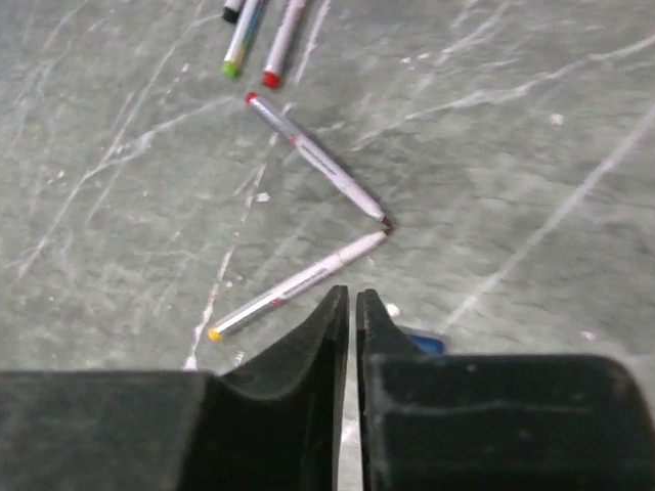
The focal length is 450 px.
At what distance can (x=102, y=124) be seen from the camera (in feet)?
1.224

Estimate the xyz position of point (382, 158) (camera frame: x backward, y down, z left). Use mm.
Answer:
(-256, -51, -32)

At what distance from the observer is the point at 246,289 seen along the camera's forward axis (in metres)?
0.287

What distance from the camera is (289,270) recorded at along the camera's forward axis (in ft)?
0.902

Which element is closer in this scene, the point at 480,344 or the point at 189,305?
the point at 480,344

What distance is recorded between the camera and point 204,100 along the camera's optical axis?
326 millimetres

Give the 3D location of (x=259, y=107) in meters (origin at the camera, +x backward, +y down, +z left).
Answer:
(-0.291, -0.089, 0.043)

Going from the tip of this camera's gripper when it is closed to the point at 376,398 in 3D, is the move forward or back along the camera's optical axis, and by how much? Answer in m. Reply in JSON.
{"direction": "back", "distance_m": 0.116}

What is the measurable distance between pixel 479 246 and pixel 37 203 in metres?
0.368

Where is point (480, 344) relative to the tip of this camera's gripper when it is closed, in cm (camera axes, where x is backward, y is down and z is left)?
(-6.8, 3.2, -6.8)

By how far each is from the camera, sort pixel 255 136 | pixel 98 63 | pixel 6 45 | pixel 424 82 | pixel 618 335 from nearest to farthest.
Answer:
pixel 618 335 < pixel 424 82 < pixel 255 136 < pixel 98 63 < pixel 6 45

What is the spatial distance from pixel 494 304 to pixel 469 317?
1.5cm

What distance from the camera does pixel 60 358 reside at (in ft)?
1.174

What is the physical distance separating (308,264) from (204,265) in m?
0.080

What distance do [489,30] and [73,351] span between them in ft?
1.191

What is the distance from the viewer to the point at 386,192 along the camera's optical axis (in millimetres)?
252

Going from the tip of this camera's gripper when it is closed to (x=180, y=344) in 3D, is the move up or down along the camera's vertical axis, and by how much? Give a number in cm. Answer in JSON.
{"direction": "down", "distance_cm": 4.8}

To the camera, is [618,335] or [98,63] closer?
[618,335]

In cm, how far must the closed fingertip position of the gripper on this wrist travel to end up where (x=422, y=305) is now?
9.6

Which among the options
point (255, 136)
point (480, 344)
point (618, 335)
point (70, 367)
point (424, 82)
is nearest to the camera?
point (618, 335)

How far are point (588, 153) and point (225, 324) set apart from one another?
0.737 ft

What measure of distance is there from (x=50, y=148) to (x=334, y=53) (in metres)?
0.270

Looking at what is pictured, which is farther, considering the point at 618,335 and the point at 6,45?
the point at 6,45

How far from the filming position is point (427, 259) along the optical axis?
236 millimetres

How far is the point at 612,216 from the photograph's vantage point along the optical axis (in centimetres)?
19.7

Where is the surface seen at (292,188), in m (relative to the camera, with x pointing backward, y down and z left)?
(-0.281, -0.036, 0.021)

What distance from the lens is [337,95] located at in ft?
0.902
